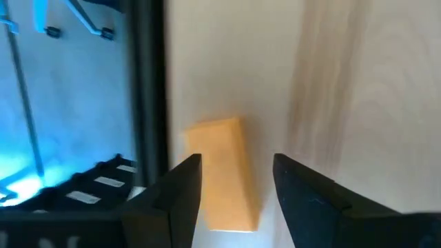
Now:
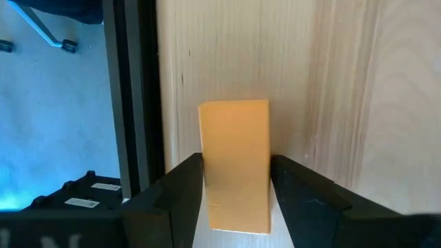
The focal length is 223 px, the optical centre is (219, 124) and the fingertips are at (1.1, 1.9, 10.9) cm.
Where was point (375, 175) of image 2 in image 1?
[350, 165]
